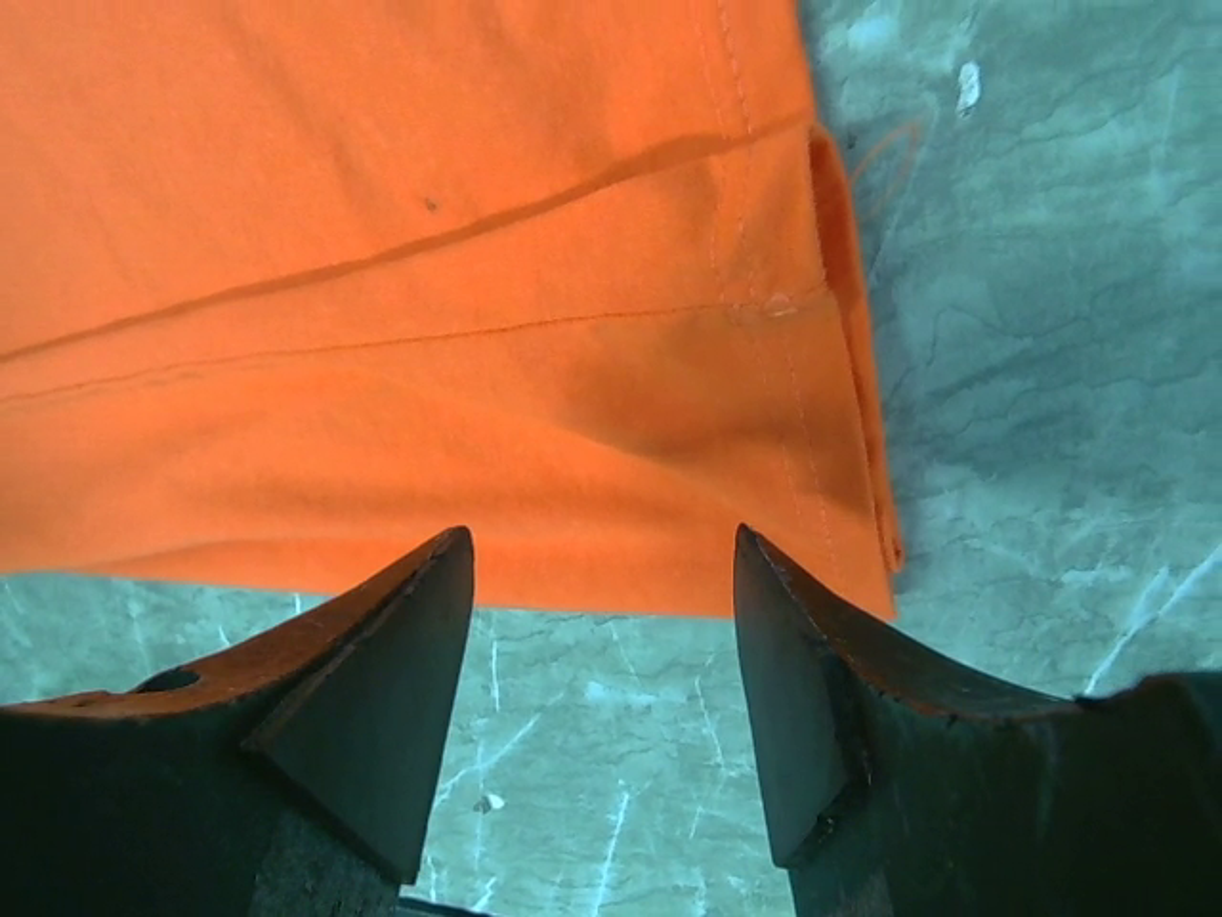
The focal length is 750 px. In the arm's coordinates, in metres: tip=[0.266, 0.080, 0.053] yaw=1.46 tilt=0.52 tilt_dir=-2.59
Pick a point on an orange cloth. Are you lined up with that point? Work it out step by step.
Orange cloth: at (367, 276)
Spot straight below the gripper: (662, 455)
Offset right in the image ≈ -0.075 m
Offset up in the image ≈ 0.039 m
Image right, in the arm's axes = (cos(yaw), sin(yaw)) = (cos(1.46), sin(1.46)) = (0.111, 0.994)
Image up, in the arm's axes = (-sin(yaw), cos(yaw)) = (-0.994, 0.111)
Move = offset right × image right + offset up × image up = -0.075 × (0.111, 0.994) + 0.039 × (-0.994, 0.111) = (-0.047, -0.070) m
Goal = tip + move = (0.266, 0.080) + (-0.047, -0.070) = (0.219, 0.010) m
Length of the move = √((-0.047)² + (-0.070)²) = 0.084 m
Lined up (within 0.02 m)? 0.084 ≥ 0.02, so no
